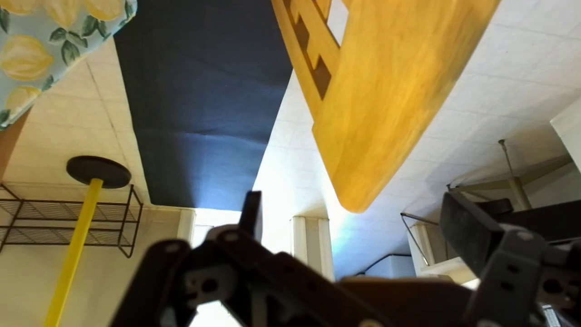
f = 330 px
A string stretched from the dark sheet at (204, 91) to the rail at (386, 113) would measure 1.44 m.
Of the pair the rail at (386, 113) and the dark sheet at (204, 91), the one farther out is the dark sheet.
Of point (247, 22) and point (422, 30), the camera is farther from point (247, 22).
